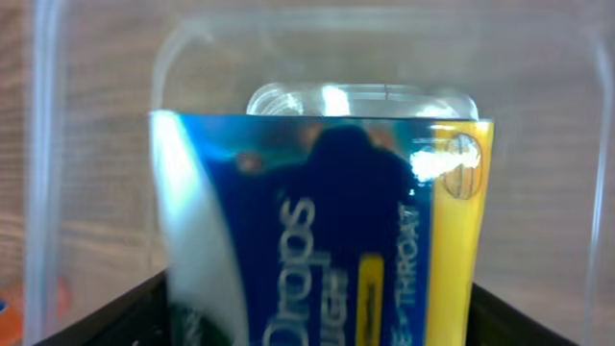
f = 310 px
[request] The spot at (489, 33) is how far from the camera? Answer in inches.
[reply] 5.4 inches
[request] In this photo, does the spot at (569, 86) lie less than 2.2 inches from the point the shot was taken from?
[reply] nope
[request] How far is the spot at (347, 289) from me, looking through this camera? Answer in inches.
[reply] 2.4 inches
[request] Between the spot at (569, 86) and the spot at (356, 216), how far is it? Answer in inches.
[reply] 5.3 inches
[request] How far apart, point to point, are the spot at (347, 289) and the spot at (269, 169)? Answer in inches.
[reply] 1.1 inches
